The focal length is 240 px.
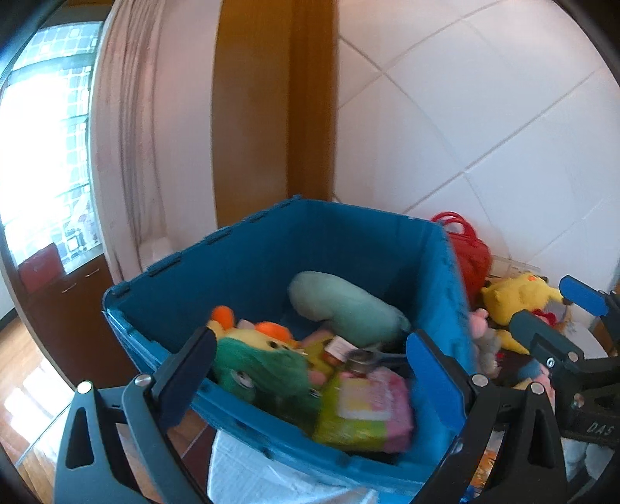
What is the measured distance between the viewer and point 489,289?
1.775 ft

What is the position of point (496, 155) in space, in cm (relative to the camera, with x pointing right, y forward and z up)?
(60.0, 52.7, 34.0)

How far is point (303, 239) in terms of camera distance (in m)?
0.655

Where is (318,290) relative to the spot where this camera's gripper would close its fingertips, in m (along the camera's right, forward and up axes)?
(0.016, 0.305, -0.017)

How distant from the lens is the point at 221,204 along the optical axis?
796 mm

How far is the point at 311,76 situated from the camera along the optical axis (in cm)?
54.4

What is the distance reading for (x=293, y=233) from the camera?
61.1 cm

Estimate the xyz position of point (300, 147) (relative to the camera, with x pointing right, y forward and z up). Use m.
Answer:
(-0.026, 0.641, 0.334)

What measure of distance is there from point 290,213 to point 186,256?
312 millimetres

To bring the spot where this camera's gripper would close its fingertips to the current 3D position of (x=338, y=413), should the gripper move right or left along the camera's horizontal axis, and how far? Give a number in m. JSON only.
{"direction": "right", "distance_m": 0.031}

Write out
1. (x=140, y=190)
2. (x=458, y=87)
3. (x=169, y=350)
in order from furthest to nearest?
(x=140, y=190) > (x=458, y=87) > (x=169, y=350)

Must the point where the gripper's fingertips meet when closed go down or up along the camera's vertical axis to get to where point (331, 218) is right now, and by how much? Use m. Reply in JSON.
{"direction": "up", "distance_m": 0.155}

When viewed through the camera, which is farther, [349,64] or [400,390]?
[349,64]

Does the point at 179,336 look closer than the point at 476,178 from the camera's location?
Yes

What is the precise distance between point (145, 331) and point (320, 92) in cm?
71.5

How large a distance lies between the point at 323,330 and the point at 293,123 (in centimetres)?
55.7

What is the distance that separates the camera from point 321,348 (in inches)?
15.62

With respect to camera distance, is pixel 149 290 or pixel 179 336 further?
pixel 179 336

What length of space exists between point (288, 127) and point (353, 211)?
12.17 inches

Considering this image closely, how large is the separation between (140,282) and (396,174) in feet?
2.395

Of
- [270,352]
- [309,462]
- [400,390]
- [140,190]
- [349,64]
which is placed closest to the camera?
[309,462]

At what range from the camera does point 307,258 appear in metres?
0.692

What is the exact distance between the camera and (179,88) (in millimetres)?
808

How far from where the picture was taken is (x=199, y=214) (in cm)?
107.9

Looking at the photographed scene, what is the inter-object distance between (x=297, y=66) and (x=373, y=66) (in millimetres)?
247

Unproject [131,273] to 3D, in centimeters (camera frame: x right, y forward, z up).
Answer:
(-88.2, 93.7, -5.7)

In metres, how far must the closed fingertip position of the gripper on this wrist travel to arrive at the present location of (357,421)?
0.155
